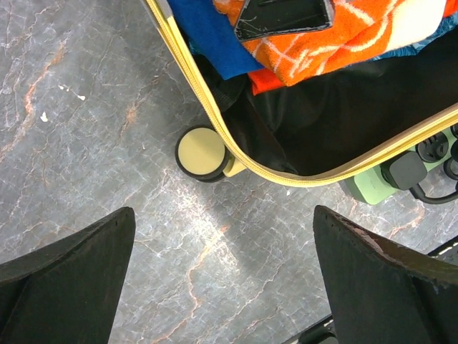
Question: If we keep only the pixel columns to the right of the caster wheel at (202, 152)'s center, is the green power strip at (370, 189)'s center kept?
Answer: Yes

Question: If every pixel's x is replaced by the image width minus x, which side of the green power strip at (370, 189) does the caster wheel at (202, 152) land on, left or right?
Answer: Right

